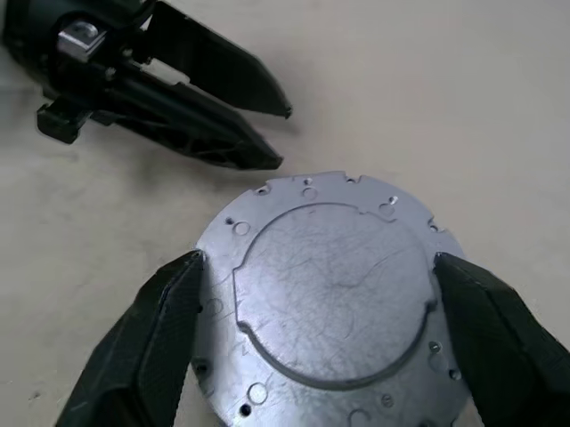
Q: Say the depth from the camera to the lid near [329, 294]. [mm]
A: ~95 mm
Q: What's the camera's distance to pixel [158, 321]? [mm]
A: ~69 mm
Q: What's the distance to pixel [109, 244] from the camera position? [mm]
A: ~148 mm
